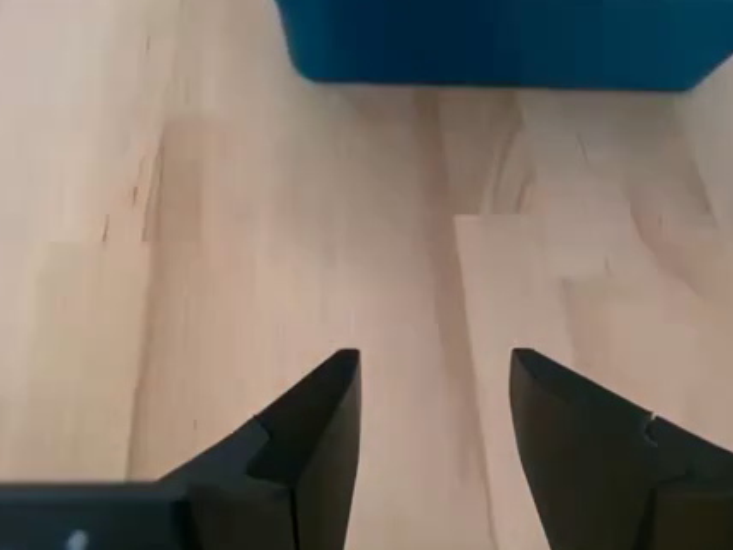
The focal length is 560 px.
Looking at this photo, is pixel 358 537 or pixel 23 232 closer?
pixel 358 537

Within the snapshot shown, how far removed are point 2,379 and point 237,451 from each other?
0.196 meters

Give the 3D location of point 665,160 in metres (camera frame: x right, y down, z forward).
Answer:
(0.161, -0.062, 0.291)

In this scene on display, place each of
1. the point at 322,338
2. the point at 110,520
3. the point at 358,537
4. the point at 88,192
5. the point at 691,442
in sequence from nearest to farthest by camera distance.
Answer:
the point at 110,520 < the point at 691,442 < the point at 358,537 < the point at 322,338 < the point at 88,192

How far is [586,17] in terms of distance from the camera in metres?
0.255

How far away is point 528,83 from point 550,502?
26.2cm

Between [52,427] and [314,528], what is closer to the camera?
[314,528]

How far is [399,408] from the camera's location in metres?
0.224

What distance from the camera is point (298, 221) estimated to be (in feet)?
0.844

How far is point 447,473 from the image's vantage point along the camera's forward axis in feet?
0.705

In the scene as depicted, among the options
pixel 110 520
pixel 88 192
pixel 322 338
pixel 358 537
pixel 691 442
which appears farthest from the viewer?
pixel 88 192

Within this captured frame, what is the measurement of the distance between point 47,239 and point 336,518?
0.224m

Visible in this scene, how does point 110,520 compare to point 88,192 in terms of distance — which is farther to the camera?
point 88,192

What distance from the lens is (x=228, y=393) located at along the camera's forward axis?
221mm

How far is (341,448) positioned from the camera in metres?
0.084

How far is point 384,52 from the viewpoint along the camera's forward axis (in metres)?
0.272

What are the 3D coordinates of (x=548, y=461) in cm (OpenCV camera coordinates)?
(2.8, 2.9, 8.4)

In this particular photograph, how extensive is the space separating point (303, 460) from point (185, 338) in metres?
0.178

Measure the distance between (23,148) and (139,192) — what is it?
6.3 centimetres

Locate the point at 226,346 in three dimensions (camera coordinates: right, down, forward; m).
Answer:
(-0.057, 0.030, 0.229)

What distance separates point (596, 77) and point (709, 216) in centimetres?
9.4

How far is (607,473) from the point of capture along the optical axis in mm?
66

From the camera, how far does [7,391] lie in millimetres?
216
